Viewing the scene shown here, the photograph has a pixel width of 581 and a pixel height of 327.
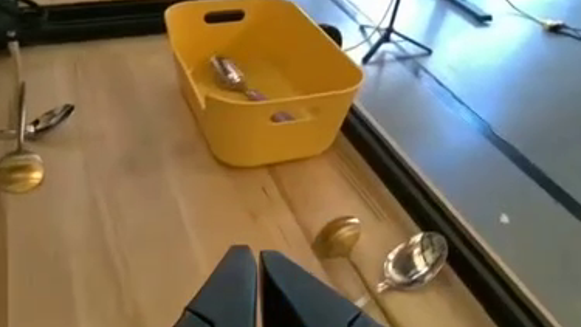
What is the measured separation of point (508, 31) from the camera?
9.834 feet

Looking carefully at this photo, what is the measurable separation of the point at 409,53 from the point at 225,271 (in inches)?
106.75

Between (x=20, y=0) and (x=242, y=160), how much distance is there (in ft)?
1.283

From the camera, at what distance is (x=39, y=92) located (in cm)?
50.5

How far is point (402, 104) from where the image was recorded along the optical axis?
2276 mm

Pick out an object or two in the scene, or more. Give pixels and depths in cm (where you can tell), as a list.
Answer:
- gold spoon (338, 239): 38.3 cm
- yellow bin (257, 95)
- silver bowl (412, 259): 38.2 cm

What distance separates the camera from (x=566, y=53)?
2860 mm

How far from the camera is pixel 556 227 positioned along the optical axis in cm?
178.7

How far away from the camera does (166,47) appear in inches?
24.18

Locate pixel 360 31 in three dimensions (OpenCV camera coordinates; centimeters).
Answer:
(35.8, -70.1, 278.4)

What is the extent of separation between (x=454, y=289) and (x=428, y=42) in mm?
2580

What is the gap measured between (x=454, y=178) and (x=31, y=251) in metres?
1.749

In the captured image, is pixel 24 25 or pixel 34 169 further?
pixel 24 25

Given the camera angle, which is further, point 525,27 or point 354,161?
point 525,27

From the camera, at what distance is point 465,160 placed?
6.617 feet

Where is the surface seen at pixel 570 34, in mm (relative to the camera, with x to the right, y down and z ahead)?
(1539, -712, 3047)

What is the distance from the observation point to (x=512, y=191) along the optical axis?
190.2 centimetres

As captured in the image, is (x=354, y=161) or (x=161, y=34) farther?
(x=161, y=34)
